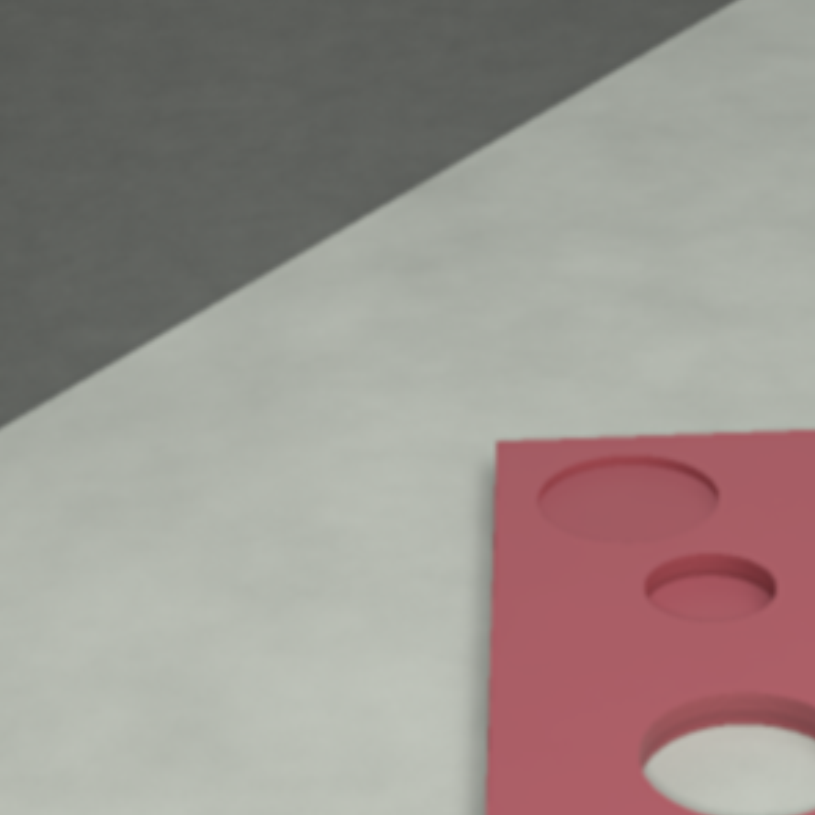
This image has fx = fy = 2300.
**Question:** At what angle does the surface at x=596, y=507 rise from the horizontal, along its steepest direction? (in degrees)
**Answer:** 0

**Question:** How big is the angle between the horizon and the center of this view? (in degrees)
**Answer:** 27

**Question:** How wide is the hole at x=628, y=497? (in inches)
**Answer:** 2

